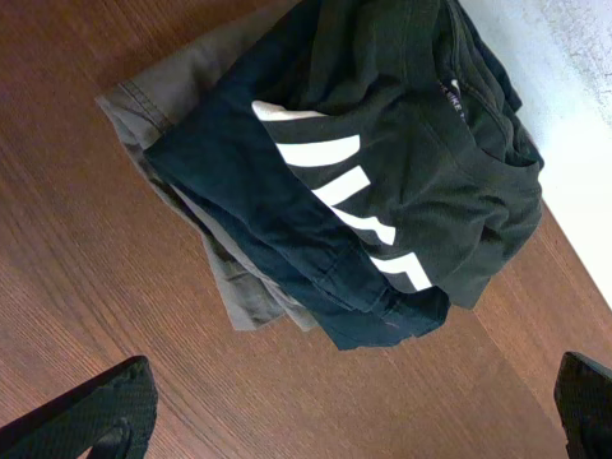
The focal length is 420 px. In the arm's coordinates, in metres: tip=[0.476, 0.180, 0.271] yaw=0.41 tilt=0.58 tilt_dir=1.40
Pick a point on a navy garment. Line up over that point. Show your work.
Navy garment: pixel (214, 157)
Going straight down, the gripper lands at: (251, 278)
Offset right in the picture ≈ -0.030 m
Offset up in the picture ≈ 0.086 m
Picture right, in the arm's axes = (cos(yaw), sin(yaw)) = (cos(0.41), sin(0.41)) = (0.917, 0.399)
Picture up, in the arm's axes = (-sin(yaw), cos(yaw)) = (-0.399, 0.917)
Move = offset right · picture right + offset up · picture up = -0.030 · (0.917, 0.399) + 0.086 · (-0.399, 0.917) = (-0.062, 0.067) m
New position = tip + move = (0.476, 0.180) + (-0.062, 0.067) = (0.414, 0.247) m
Length of the move = √((-0.062)² + 0.067²) = 0.091 m
Lined up already (within 0.02 m)? 0.091 ≥ 0.02, so no
